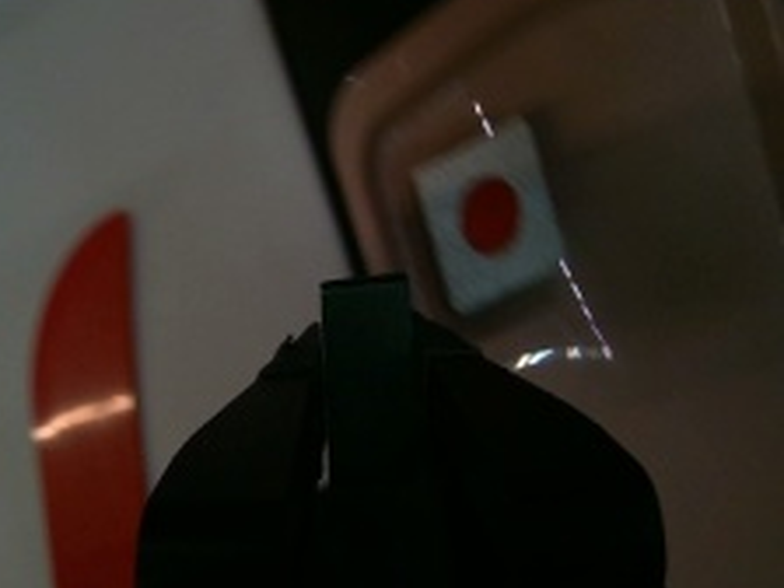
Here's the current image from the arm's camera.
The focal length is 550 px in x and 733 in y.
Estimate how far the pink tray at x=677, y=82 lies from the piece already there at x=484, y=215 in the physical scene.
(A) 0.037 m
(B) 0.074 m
B
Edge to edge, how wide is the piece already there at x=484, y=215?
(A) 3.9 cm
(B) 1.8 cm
A
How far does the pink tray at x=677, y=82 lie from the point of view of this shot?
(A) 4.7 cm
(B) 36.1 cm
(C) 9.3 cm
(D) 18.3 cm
D
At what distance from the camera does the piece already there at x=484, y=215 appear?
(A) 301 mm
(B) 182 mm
B
